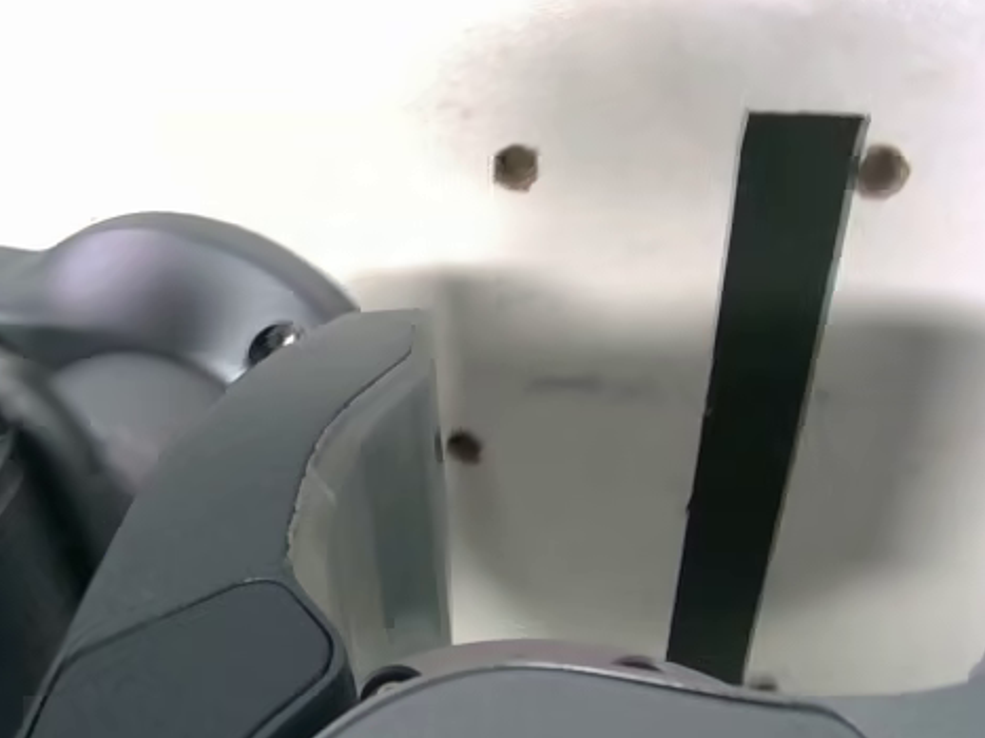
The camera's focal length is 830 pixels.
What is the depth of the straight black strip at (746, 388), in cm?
16.8
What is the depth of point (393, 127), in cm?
15.9
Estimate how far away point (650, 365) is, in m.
0.17
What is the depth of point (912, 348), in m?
0.16
